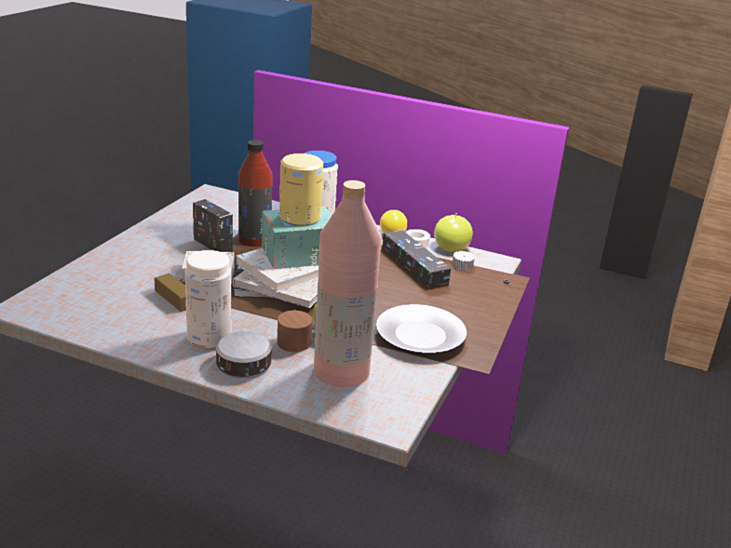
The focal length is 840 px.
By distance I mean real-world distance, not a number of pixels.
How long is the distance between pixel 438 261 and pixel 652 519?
37.64 inches

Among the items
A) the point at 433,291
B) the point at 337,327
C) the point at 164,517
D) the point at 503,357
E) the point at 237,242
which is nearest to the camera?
the point at 337,327

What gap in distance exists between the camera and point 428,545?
191.3cm

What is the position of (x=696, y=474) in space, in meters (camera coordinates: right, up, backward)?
(0.867, -0.528, -2.197)

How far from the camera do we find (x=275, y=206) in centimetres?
184.8

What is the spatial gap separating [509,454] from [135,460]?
0.965 meters

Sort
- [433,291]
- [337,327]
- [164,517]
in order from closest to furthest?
1. [337,327]
2. [433,291]
3. [164,517]

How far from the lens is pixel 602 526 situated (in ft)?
6.585

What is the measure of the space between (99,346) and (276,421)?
322 mm

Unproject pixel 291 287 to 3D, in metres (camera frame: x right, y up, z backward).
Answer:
(-0.129, -0.023, -1.467)

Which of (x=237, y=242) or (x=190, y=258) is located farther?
(x=237, y=242)

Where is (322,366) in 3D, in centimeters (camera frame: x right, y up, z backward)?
(-6.5, -13.9, -126.2)

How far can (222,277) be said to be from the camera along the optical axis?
4.197ft

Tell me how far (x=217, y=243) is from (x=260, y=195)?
0.403 feet

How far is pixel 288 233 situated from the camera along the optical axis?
4.783ft

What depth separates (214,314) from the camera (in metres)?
1.298

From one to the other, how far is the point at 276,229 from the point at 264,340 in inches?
9.48

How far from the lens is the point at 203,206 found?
1.620m

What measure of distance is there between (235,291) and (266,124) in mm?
733

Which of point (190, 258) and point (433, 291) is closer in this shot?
point (190, 258)

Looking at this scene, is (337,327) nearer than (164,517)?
Yes

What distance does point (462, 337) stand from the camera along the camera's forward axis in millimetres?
1383

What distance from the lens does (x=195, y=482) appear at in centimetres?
204.3
